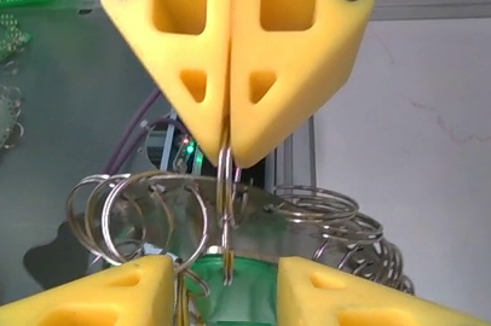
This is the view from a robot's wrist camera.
Depth-wise, along the approach, the green tag lies in front of the fingers by 0.9 cm.
For a straight-on approach to the green tag, shift the end effector 0.4 cm to the right and 1.5 cm down.
